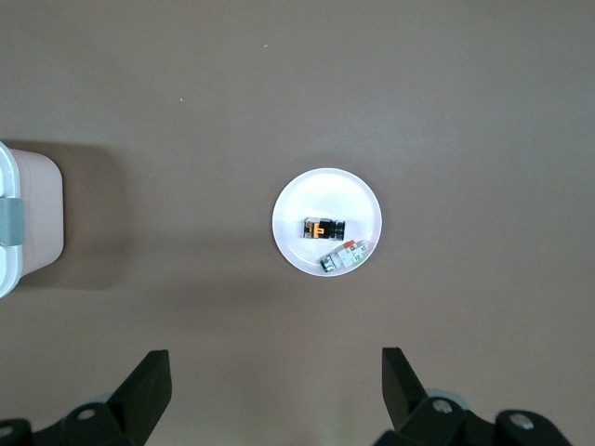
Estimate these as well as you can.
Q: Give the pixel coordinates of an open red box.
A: I don't see the open red box anywhere in the frame.
